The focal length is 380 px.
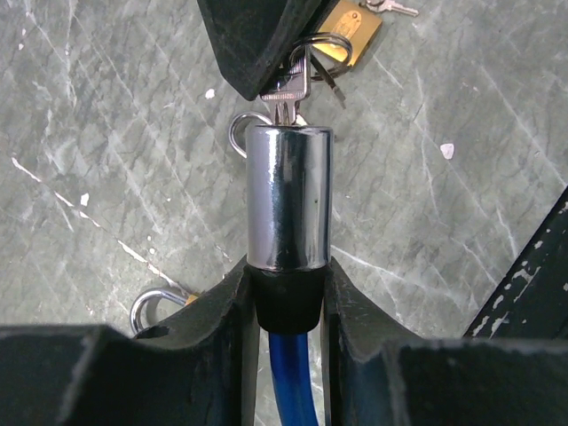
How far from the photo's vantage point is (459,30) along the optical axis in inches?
9.39

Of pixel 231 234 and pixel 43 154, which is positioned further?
pixel 43 154

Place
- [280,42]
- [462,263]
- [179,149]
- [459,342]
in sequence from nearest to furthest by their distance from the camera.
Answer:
[459,342] < [280,42] < [462,263] < [179,149]

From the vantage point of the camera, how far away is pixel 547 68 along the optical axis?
229 mm

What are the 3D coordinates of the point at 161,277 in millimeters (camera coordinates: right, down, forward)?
(-81, 43, 260)

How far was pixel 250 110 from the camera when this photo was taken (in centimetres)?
25.7

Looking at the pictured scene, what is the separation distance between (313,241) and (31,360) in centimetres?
8.3

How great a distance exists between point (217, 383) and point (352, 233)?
18.2cm

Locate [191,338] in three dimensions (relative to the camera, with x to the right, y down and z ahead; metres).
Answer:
(-0.017, 0.024, 0.073)

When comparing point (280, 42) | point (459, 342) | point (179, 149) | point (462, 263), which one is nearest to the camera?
point (459, 342)

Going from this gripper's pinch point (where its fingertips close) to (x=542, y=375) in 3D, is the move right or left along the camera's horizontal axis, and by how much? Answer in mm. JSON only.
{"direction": "right", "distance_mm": 17}

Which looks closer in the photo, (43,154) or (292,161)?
(292,161)

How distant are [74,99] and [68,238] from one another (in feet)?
0.317

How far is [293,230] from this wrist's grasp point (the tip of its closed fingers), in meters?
0.042

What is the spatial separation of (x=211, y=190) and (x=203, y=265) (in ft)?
0.164

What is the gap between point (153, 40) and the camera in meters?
0.271

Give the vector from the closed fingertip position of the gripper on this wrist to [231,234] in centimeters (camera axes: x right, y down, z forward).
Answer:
(-3.9, -0.4, 10.5)

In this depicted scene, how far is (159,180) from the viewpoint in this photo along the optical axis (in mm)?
264

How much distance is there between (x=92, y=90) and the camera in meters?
0.275

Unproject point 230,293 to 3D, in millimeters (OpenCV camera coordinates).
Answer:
(-14, 21, 102)

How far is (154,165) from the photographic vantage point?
265 mm

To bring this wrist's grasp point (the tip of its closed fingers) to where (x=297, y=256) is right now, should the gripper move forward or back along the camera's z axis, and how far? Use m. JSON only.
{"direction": "back", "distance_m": 0.039}

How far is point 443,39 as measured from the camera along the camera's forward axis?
0.240 metres

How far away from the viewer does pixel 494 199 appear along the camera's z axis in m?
0.230

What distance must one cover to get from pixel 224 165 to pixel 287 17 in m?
0.172

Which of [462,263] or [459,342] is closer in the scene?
[459,342]
